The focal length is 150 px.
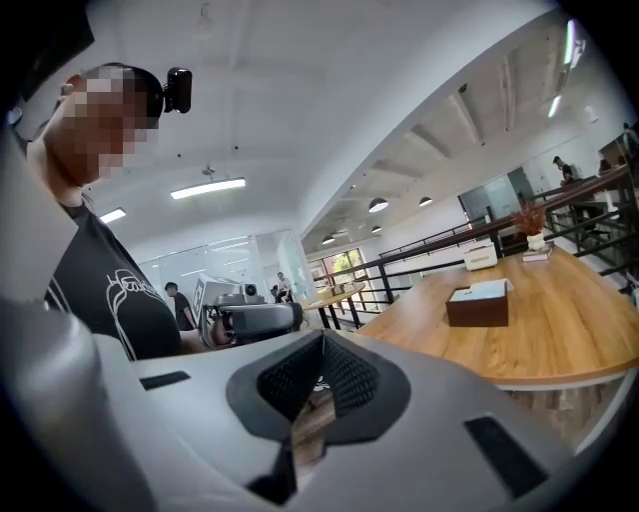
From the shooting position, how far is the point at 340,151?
1.900m

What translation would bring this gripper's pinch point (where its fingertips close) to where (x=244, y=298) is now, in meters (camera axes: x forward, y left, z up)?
(0.107, 0.112, -0.012)

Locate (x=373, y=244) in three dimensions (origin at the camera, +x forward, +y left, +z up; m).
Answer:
(7.243, -2.603, 0.592)

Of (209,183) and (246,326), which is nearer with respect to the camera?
(246,326)

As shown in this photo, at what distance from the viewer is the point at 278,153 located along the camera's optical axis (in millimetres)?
2729

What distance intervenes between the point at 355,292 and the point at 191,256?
330.7 cm

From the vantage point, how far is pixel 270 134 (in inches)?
89.68

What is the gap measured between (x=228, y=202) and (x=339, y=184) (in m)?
2.651

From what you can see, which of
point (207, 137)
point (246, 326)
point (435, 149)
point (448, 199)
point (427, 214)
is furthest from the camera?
point (427, 214)

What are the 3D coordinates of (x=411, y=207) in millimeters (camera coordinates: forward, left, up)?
(5963, -4024, 2180)

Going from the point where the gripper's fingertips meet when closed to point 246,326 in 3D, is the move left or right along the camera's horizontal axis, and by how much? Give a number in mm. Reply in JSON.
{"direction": "left", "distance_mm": 68}

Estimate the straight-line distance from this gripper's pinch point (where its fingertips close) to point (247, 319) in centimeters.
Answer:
7.3

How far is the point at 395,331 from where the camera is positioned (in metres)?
0.558

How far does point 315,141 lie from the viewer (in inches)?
91.08

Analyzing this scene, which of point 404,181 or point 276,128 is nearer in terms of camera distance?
point 276,128

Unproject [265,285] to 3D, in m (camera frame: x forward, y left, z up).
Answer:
(3.130, 1.227, -0.632)

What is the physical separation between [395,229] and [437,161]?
11.482 ft

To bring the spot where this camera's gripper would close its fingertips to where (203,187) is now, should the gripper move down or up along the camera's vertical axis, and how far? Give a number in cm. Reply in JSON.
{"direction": "up", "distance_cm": 114.5}

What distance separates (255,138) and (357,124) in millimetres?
1906

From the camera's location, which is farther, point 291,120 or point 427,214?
point 427,214

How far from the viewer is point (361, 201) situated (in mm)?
5151

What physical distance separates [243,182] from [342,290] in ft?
7.489

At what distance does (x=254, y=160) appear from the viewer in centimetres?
259.8

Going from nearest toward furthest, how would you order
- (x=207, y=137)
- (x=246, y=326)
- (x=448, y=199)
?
1. (x=246, y=326)
2. (x=207, y=137)
3. (x=448, y=199)

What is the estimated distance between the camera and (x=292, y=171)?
3248 mm

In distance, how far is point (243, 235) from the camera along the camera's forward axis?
316.4 cm

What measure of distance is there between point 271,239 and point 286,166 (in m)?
1.721
